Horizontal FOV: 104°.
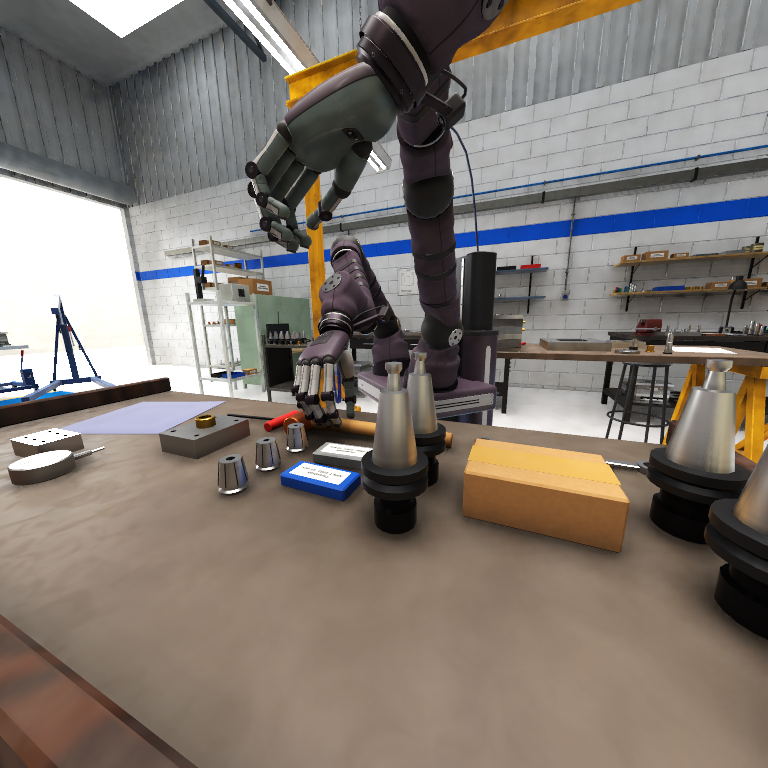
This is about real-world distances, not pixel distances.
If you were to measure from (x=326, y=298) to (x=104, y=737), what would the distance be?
0.536 meters

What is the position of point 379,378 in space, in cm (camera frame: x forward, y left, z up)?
(105.6, 1.6, 1.9)

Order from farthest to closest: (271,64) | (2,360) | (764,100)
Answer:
(2,360) > (271,64) > (764,100)

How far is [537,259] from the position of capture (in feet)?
13.411

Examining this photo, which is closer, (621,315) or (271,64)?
(621,315)

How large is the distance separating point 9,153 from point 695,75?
9756 mm

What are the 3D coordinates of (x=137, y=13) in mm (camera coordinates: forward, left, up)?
(4883, 4025, 6050)

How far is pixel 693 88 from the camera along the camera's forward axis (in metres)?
3.235

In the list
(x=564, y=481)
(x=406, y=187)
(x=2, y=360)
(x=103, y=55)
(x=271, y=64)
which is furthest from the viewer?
(x=2, y=360)

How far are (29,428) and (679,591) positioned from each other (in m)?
0.972

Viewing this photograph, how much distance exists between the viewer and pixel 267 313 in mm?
4483

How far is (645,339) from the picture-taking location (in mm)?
2698

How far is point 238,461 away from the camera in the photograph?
1.124 feet

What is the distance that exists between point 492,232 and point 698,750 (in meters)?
4.895

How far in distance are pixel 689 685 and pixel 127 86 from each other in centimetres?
1034.5

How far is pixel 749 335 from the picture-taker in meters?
2.503

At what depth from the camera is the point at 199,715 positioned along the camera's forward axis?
0.497 ft

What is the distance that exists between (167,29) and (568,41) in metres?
6.488

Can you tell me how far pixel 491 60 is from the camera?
12.608ft

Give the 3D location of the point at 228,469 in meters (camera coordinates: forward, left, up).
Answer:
(0.336, 0.175, -0.096)

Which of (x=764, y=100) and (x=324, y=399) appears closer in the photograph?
(x=324, y=399)

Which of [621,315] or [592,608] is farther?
[621,315]

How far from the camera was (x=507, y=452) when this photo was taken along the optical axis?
32.6 cm
